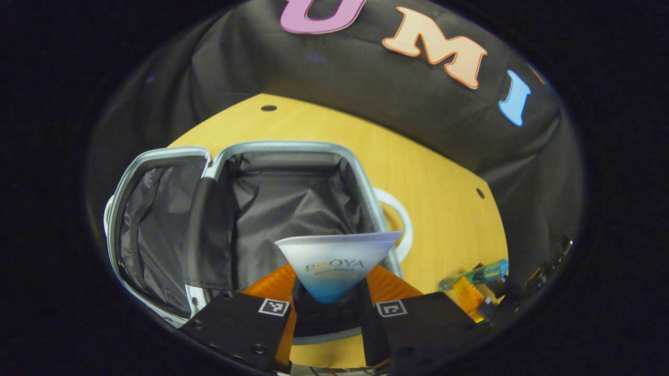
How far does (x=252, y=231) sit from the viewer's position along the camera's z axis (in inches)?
8.09

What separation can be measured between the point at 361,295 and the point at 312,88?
0.617 meters

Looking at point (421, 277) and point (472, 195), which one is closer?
point (421, 277)

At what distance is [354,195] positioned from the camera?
0.260 meters

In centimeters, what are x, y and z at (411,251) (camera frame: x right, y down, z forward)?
(13.9, 12.3, 26.0)

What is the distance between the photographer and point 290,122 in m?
0.430

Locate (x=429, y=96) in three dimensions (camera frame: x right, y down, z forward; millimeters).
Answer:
(298, -333, 378)

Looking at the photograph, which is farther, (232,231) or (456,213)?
(456,213)

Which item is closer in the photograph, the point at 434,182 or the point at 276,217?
the point at 276,217

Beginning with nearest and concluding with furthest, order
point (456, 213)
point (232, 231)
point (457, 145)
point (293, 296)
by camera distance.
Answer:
point (293, 296)
point (232, 231)
point (456, 213)
point (457, 145)

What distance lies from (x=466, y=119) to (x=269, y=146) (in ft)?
1.965

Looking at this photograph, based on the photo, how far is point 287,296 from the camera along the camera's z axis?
76mm

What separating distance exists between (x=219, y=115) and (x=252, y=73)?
9.89 inches

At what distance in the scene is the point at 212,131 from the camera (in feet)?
1.092

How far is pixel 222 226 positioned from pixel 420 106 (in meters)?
0.598

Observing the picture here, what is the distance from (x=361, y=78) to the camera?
399 mm

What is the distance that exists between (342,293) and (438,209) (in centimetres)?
35.3

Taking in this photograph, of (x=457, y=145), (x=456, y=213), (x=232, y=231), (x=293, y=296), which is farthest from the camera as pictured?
(x=457, y=145)

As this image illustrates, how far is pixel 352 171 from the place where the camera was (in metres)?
0.268

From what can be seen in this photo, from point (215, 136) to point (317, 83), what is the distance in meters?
0.371

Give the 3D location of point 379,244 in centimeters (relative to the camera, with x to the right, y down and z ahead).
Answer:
(2.3, 3.1, 7.9)

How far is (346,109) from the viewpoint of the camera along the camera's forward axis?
51.4cm

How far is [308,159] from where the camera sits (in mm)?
270
